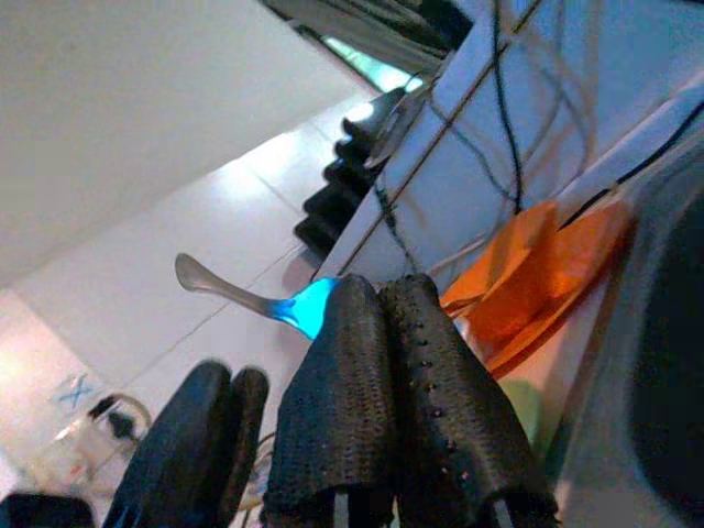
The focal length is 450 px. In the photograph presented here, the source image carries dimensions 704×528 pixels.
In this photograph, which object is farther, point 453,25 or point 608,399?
point 453,25

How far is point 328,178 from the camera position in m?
0.859

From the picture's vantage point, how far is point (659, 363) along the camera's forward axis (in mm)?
258

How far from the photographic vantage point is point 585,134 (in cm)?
50.5

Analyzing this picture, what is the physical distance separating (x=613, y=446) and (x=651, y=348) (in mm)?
83

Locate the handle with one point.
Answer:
[237,293]

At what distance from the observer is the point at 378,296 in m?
0.089

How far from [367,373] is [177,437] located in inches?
5.33

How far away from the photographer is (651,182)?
0.421 meters

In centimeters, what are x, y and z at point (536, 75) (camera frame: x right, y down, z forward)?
(20.4, -20.4, 48.9)

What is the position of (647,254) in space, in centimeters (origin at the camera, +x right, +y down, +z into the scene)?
(23.0, -0.3, 34.3)

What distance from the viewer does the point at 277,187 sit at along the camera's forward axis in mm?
1136

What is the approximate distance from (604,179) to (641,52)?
13.4cm

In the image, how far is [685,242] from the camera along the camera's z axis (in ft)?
1.099

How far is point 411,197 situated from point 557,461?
503 millimetres

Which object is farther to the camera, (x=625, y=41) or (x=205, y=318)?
(x=205, y=318)

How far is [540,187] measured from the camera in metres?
0.570

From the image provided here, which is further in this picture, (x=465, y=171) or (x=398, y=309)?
(x=465, y=171)
